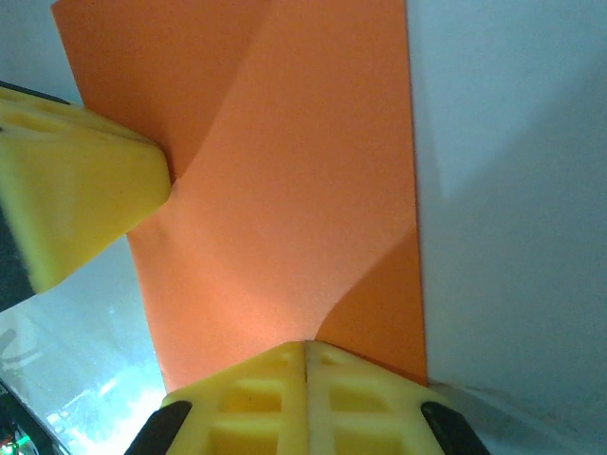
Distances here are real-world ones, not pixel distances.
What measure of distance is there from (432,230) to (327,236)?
2.2 centimetres

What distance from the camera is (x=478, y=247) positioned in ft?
0.202

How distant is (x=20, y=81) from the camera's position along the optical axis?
0.137 meters

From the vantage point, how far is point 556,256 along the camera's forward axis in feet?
0.182

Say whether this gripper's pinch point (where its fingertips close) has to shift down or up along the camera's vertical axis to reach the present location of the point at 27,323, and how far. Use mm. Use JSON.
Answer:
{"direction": "down", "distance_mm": 29}

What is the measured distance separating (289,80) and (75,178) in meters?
0.050

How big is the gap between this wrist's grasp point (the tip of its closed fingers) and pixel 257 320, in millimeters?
17

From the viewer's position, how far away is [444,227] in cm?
6.4

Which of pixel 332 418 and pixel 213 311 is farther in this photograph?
pixel 213 311

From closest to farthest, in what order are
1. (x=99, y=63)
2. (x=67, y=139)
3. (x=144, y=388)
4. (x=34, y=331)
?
(x=67, y=139)
(x=99, y=63)
(x=144, y=388)
(x=34, y=331)

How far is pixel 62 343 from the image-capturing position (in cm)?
21.0

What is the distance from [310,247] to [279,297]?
1.9cm

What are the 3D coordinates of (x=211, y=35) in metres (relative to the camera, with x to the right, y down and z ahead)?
(-0.019, -0.041, 0.079)

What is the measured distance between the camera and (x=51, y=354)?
23.0cm

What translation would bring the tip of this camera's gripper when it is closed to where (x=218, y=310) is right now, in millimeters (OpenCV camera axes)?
(-26, -9, 16)

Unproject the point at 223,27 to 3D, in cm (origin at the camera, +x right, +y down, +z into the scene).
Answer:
(-1.6, -4.2, 7.7)

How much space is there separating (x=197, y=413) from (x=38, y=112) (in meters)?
0.080

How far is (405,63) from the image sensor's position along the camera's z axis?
5.9cm

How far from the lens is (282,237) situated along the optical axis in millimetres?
86

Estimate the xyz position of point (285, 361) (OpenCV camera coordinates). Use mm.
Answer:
(-3, 29, 81)

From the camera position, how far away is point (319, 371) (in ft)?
0.245

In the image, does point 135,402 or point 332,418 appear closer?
point 332,418

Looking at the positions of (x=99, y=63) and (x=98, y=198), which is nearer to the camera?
(x=98, y=198)

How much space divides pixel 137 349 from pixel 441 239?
0.445 ft

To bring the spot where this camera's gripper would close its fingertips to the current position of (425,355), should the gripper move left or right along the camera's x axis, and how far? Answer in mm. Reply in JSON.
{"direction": "right", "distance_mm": 23}

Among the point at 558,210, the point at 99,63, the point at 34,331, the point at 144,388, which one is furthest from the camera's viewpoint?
the point at 34,331
